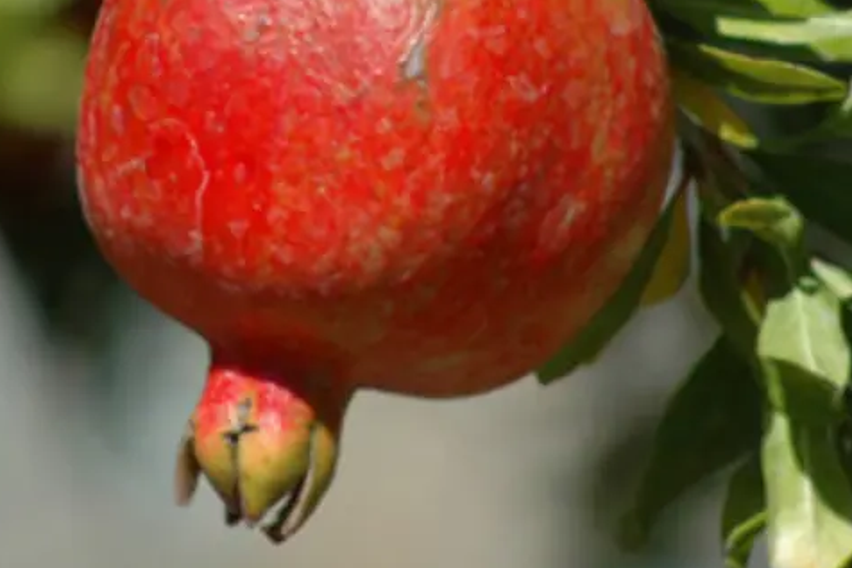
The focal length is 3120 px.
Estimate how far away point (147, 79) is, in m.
0.43
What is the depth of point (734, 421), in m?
0.51
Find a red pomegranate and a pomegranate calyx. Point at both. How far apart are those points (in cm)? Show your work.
Red pomegranate: at (362, 142), depth ~ 42.0 cm
Pomegranate calyx: at (262, 448), depth ~ 43.8 cm
Gap in the image plane ~ 4.5 cm
Depth gap = 43.8 - 42.0 = 1.8 cm
Straight-line distance = sqrt(gap in the image plane**2 + depth gap**2) = sqrt(4.5**2 + 1.8**2) = 4.8 cm
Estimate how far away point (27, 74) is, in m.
0.64
